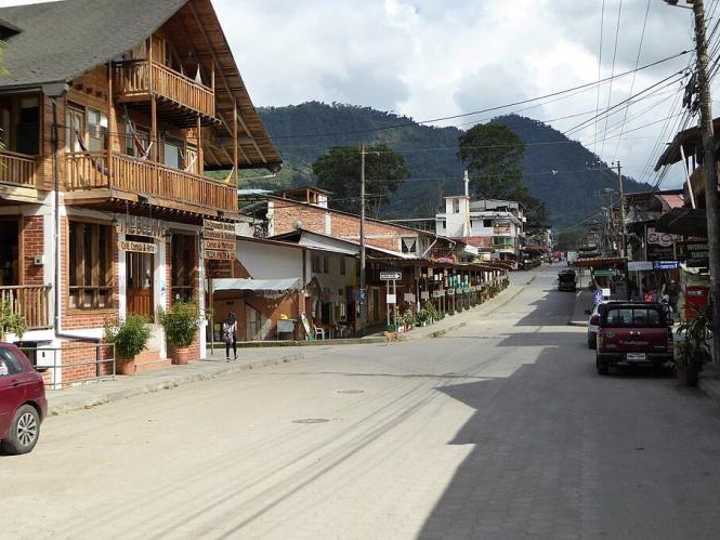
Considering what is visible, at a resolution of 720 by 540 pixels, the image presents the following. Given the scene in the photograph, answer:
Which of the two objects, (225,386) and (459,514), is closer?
(459,514)

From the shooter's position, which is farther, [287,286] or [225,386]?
[287,286]

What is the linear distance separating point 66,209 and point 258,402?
7.68 meters

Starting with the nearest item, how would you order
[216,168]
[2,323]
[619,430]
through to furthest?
1. [619,430]
2. [2,323]
3. [216,168]

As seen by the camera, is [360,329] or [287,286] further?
[360,329]

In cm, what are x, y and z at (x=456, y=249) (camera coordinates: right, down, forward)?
(878, -187, 7135)

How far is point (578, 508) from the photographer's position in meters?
7.09

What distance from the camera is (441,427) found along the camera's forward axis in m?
11.8

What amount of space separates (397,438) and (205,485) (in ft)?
11.2

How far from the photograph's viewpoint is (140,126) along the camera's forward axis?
77.4 feet

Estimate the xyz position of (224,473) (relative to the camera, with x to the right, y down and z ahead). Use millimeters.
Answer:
(-1534, 2308, 8929)

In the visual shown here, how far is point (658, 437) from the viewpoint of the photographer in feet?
35.4

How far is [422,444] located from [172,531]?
181 inches

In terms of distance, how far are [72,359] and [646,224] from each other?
133 feet

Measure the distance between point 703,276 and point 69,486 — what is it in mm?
34049

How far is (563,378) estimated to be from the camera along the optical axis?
19129mm

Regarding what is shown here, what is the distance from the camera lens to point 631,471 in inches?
339

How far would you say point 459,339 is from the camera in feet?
120

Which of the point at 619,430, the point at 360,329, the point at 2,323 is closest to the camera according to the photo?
the point at 619,430

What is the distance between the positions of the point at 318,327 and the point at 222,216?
56.0 ft

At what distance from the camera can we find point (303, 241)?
148ft

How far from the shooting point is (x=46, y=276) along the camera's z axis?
1905 cm

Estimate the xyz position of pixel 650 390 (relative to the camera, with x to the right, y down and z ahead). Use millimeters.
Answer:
(6194, 2566, 16637)
